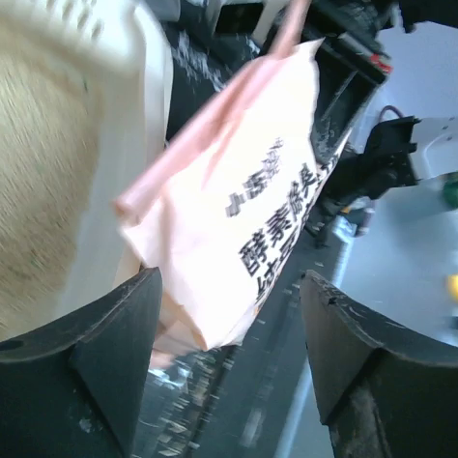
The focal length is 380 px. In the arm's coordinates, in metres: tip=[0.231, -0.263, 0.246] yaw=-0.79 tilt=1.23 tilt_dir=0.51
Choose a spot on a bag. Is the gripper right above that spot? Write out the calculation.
Bag: pixel (215, 214)
Where the gripper would land: (181, 287)
Gap right in the image ~ 0.013 m
Gap up in the image ~ 0.037 m
Image right, in the arm's axes = (cos(yaw), sin(yaw)) = (cos(-0.79), sin(-0.79)) = (0.704, -0.710)
Image up, in the arm's axes = (-sin(yaw), cos(yaw)) = (0.710, 0.704)
Move = gap right * image right + gap up * image up = 0.013 * (0.704, -0.710) + 0.037 * (0.710, 0.704) = (0.035, 0.017) m
Target = tip + move = (0.231, -0.263) + (0.035, 0.017) = (0.266, -0.246) m
Length of the move = sqrt(0.035**2 + 0.017**2) = 0.039 m
Lined up (within 0.02 m)? 0.039 >= 0.02, so no
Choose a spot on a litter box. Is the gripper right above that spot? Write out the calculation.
Litter box: pixel (106, 38)
Where the gripper would land: (181, 287)
Gap right in the image ~ -0.021 m
Gap up in the image ~ 0.210 m
Image right, in the arm's axes = (cos(yaw), sin(yaw)) = (cos(-0.79), sin(-0.79)) = (0.704, -0.710)
Image up, in the arm's axes = (-sin(yaw), cos(yaw)) = (0.710, 0.704)
Move = gap right * image right + gap up * image up = -0.021 * (0.704, -0.710) + 0.210 * (0.710, 0.704) = (0.134, 0.163) m
Target = tip + move = (0.231, -0.263) + (0.134, 0.163) = (0.365, -0.100) m
Length of the move = sqrt(0.134**2 + 0.163**2) = 0.211 m
Lined up (within 0.02 m)? 0.211 >= 0.02, so no
